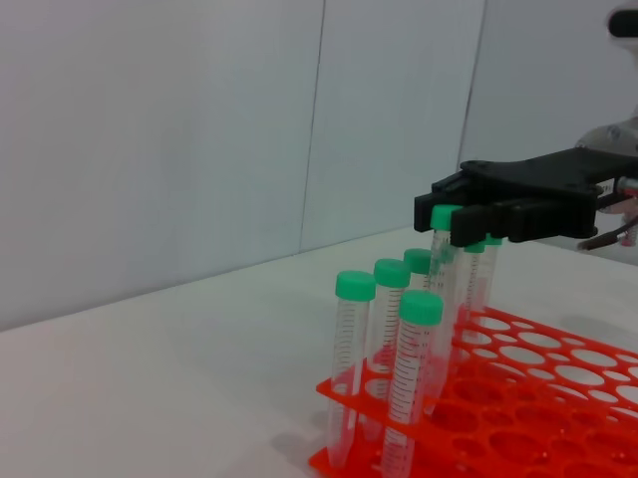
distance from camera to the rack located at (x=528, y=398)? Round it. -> Approximately 0.35 meters
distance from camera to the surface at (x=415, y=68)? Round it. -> Approximately 0.83 meters
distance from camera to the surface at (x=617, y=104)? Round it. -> Approximately 0.85 meters
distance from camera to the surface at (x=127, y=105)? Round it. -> Approximately 0.52 meters
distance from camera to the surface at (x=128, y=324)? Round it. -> Approximately 0.51 meters
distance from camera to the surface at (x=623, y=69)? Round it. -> Approximately 0.84 meters
